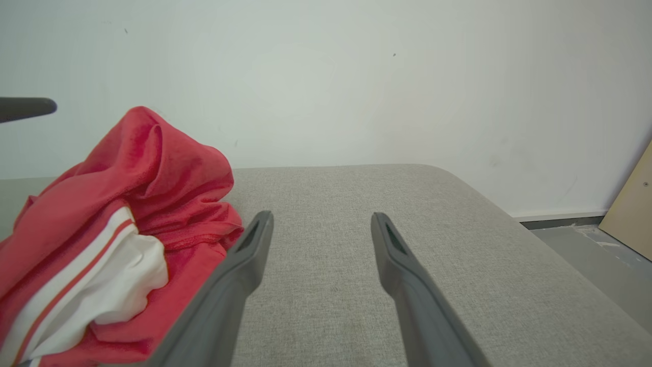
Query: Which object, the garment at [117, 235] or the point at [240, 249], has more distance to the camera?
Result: the garment at [117, 235]
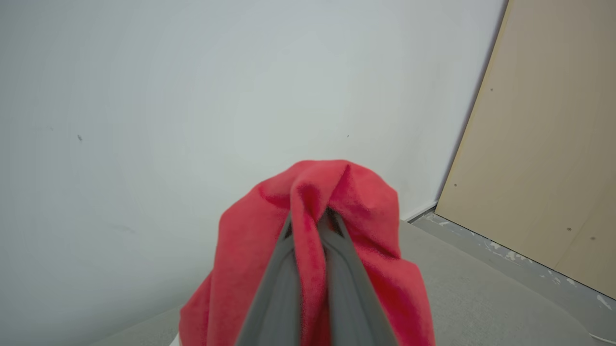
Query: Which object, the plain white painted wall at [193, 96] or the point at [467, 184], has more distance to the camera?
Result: the point at [467, 184]
